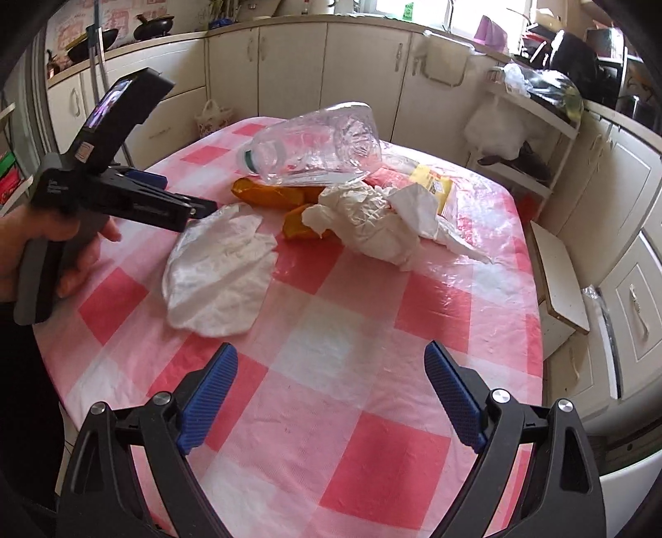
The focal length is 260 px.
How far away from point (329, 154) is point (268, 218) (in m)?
0.082

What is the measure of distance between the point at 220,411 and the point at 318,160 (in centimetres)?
17.6

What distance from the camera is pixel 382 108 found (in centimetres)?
92.1

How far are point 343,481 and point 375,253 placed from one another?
13.5cm

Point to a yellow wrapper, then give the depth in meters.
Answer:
[432, 182], 0.238 meters

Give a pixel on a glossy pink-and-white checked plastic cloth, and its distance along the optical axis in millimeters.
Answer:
(339,331), 151 millimeters

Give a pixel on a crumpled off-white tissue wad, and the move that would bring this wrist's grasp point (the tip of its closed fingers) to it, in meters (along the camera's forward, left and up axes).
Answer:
(372, 224), offset (0.028, -0.025, 0.071)

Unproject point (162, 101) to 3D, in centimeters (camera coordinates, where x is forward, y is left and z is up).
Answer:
(84.1, 86.7, 90.6)

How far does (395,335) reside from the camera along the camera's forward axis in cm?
15.2

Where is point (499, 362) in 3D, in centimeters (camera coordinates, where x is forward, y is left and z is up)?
(14.0, -11.5, -5.8)

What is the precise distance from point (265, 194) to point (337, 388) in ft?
0.569

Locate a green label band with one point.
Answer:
(250, 161)

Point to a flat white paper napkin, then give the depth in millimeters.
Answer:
(219,273), 165 millimeters

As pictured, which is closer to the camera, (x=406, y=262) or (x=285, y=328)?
(x=285, y=328)

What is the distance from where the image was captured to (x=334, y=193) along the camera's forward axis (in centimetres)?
16.3

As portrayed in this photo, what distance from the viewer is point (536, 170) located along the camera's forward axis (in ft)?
2.158

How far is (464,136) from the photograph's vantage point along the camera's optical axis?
33.07 inches

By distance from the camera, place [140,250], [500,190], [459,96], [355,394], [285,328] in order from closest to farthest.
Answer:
1. [355,394]
2. [285,328]
3. [140,250]
4. [500,190]
5. [459,96]

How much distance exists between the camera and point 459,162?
931 millimetres

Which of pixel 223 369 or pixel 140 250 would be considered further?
pixel 140 250

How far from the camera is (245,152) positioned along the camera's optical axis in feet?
0.747

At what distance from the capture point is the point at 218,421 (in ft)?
0.350
